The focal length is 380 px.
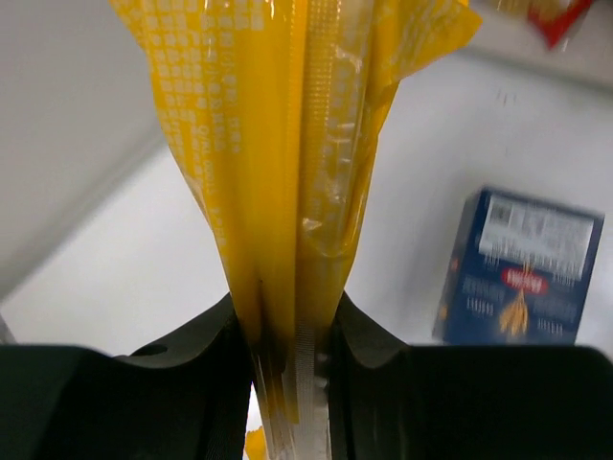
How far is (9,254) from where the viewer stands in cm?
57.3

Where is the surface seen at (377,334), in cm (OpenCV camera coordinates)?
(1.6, 2.3, 8.5)

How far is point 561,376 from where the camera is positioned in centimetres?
3.2

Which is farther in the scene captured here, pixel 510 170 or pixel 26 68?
pixel 510 170

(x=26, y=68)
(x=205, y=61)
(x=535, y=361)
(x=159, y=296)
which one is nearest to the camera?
(x=535, y=361)

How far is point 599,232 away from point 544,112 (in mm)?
201

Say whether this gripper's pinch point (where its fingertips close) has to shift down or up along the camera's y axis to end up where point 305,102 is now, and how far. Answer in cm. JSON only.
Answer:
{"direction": "up", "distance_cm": 3.9}

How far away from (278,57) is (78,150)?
557 mm

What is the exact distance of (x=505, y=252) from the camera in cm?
43.6

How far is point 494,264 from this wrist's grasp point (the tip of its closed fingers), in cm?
36.5

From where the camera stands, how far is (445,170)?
540 millimetres

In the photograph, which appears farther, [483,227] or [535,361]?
[483,227]

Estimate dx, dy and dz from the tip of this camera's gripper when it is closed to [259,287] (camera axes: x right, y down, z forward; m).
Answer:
(-0.005, -0.004, -0.063)

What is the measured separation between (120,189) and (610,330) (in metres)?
0.733

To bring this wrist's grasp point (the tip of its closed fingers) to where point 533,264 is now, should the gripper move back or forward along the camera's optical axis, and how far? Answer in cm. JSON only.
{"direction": "forward", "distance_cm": 28.1}

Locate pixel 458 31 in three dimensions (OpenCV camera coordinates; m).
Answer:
(0.030, -0.040, 0.074)

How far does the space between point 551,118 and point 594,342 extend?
0.309 meters

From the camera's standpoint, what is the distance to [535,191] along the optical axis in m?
0.517

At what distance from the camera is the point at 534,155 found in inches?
20.66

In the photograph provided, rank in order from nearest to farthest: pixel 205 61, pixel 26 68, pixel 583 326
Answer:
pixel 205 61, pixel 26 68, pixel 583 326

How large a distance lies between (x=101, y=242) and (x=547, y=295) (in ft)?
2.072

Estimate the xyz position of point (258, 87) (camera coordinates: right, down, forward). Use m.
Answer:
(-0.008, -0.025, 0.064)

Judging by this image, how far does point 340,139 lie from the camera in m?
0.069

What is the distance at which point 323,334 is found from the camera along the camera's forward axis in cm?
9.5

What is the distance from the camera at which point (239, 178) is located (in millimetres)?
72

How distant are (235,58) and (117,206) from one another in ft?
2.033

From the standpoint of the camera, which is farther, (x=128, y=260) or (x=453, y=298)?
(x=128, y=260)
